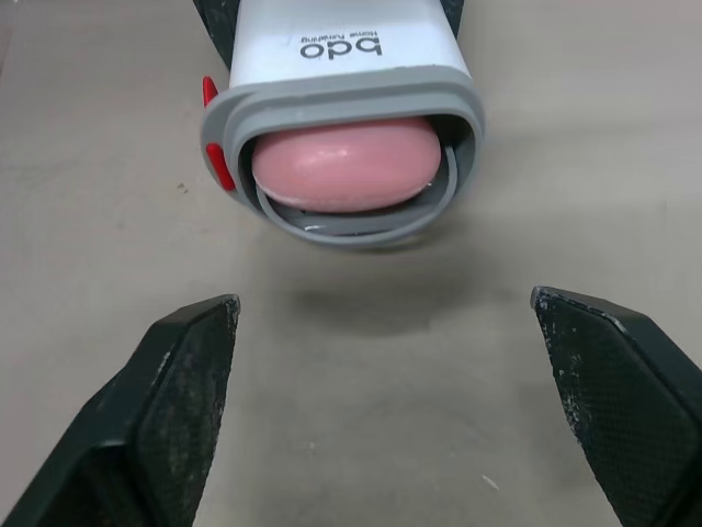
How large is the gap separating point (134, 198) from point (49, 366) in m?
0.057

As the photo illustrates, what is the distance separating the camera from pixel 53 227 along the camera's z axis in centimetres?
13.8

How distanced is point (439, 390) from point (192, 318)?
0.223ft

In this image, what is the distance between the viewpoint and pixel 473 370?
115 millimetres

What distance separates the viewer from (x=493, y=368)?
115 millimetres

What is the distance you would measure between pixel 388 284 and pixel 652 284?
78 millimetres

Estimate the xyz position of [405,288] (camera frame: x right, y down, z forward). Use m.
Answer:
(0.016, 0.007, 0.125)

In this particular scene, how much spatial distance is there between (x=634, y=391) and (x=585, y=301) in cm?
2.2

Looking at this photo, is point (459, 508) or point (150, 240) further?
point (150, 240)

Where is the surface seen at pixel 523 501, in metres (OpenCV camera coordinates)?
(0.042, 0.057, 0.101)

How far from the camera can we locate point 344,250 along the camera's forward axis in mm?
130

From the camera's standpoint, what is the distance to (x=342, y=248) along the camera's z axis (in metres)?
0.130

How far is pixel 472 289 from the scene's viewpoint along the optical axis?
12.4 cm

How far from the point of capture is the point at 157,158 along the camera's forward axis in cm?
14.8

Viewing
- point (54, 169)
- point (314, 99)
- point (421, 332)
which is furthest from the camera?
point (54, 169)

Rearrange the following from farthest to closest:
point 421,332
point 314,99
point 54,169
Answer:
1. point 54,169
2. point 421,332
3. point 314,99

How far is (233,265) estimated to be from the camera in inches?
5.12

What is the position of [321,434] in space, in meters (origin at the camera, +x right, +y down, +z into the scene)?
(-0.007, 0.043, 0.109)

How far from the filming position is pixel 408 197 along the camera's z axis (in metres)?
0.103

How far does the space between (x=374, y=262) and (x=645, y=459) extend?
0.264 ft

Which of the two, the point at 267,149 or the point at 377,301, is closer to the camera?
the point at 267,149

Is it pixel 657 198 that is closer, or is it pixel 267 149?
pixel 267 149
